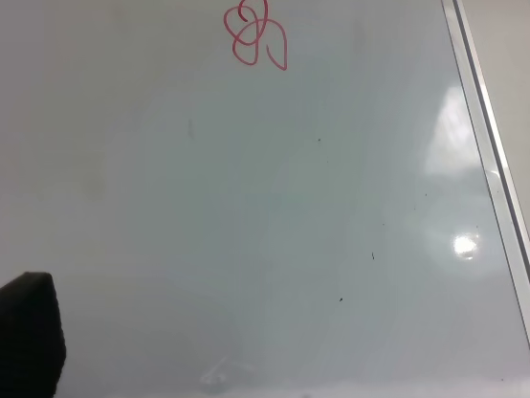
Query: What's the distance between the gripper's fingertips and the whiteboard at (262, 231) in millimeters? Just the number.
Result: 272
